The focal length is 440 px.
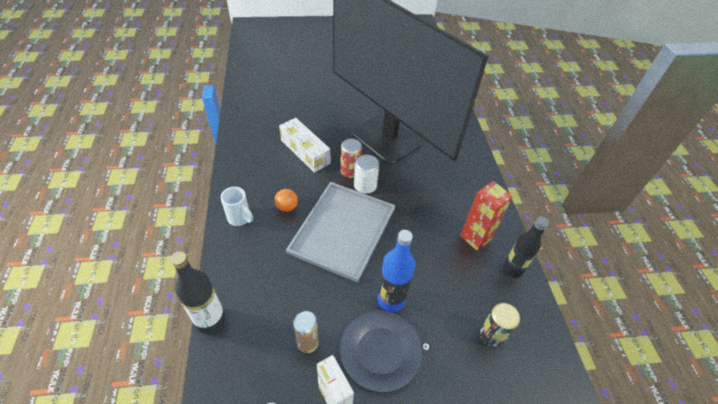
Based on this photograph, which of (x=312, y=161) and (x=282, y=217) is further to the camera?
(x=312, y=161)

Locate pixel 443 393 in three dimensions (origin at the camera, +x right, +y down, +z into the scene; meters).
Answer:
(0.202, 0.456, 1.041)

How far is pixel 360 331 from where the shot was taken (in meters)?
1.120

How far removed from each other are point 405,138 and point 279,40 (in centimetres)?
82.4

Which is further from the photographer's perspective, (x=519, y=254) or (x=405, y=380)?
(x=519, y=254)

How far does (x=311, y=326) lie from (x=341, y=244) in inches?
13.59

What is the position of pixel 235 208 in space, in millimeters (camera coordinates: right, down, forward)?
(-355, 20, 1260)

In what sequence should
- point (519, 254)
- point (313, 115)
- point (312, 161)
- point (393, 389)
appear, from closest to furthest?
point (393, 389) → point (519, 254) → point (312, 161) → point (313, 115)

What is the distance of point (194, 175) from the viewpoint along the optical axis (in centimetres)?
242.8

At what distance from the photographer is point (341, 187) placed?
1416 millimetres

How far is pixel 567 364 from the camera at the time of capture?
1.098 m

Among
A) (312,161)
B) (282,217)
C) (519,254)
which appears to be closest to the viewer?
(519,254)

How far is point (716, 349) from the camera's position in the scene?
1924 millimetres

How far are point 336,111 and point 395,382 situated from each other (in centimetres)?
102.5

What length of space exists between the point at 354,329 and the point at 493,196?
0.504m

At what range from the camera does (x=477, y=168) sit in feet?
4.983

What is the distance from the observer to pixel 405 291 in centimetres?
109.3

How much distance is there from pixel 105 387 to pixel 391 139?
147.0 centimetres

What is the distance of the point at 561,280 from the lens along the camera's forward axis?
83.07 inches

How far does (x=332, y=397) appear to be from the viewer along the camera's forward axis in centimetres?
89.1

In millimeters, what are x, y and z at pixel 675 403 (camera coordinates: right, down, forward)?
(1281, 817, 1770)

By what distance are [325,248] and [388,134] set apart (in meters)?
0.526
